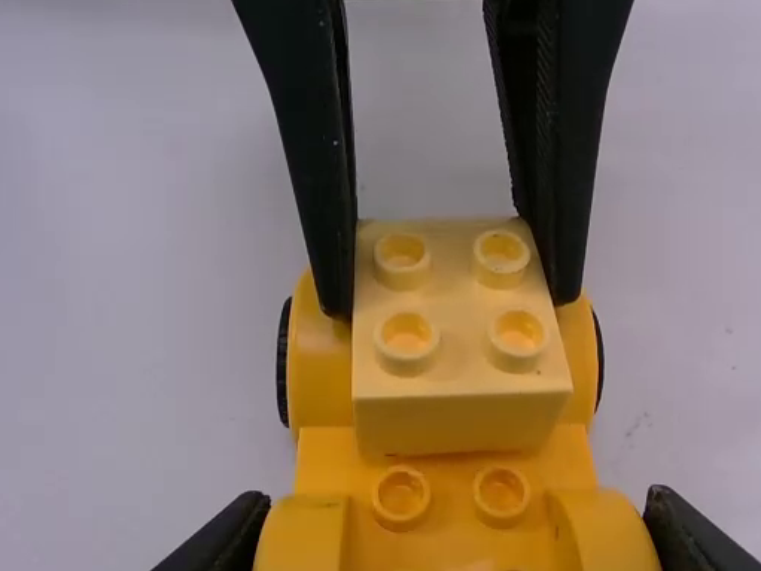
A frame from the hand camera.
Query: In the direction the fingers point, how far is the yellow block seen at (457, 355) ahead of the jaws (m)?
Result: I'd say 0.007 m.
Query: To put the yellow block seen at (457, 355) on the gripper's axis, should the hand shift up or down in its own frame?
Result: Shift up.
